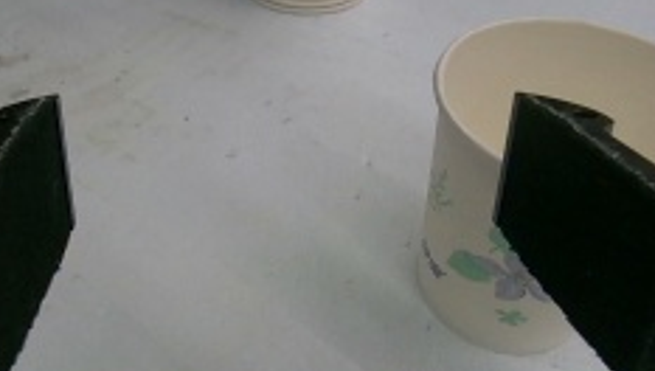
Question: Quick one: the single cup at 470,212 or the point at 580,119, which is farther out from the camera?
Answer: The single cup at 470,212 is more distant.

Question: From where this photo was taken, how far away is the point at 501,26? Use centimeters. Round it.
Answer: Somewhere near 18 centimeters.

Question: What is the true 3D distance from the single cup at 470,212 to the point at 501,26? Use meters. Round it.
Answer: Straight line: 0.06 meters.

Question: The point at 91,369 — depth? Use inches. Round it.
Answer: It's 7 inches away.

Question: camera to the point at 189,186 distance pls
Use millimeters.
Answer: About 236 millimeters.

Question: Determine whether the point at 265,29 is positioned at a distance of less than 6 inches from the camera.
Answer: No.

